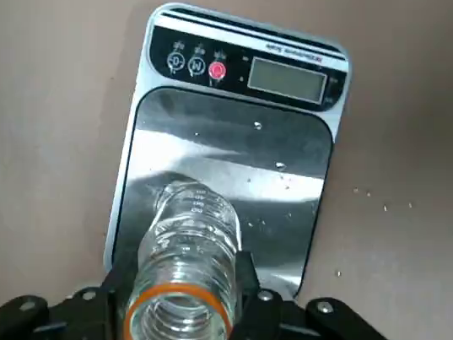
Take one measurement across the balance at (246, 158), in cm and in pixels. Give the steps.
True size ≈ 15.0 cm
Opposite edges: (125, 132), (325, 175)
Size in the image = √((325 - 125)² + (175 - 132)²) = 205 px
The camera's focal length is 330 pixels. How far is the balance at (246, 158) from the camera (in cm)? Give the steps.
Depth = focal length · true size / size in the image = 330 · 15.0 / 205 = 24.1 cm
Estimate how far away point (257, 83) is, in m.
0.232
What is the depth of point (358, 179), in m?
0.261
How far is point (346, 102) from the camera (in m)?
0.253
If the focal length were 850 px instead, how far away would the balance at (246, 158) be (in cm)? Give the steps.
Depth = focal length · true size / size in the image = 850 · 15.0 / 205 = 62.2 cm
